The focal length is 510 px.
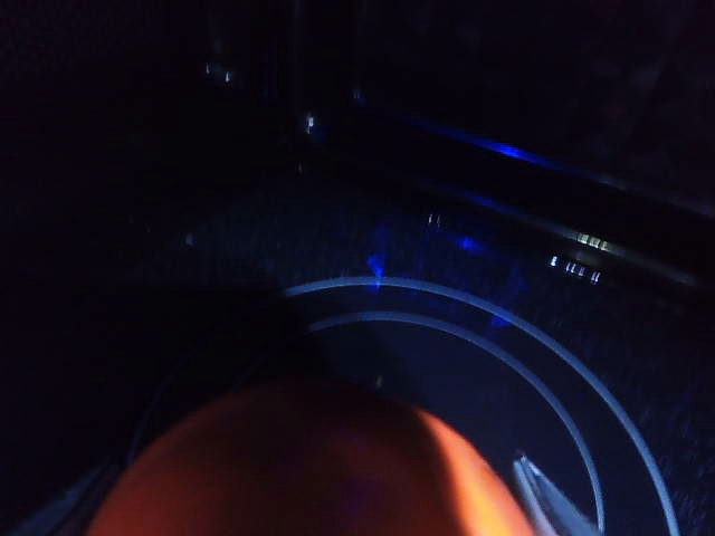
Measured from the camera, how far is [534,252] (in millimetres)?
245

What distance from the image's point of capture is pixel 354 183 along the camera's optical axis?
0.275 metres

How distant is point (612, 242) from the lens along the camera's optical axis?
241 mm

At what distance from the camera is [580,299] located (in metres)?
0.224

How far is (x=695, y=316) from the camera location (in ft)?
0.726

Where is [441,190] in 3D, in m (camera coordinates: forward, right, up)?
(0.266, 0.041, 0.040)

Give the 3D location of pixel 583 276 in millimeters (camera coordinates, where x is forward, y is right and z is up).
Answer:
(236, 102, -5)

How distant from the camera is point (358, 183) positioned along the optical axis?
0.903ft

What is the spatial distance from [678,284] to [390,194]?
0.141 m

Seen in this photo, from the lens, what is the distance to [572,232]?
24.5 cm

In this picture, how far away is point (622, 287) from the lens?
0.759 ft

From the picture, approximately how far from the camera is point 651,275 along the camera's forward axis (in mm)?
232

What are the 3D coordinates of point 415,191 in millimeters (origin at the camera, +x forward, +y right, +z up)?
(269, 27, 40)
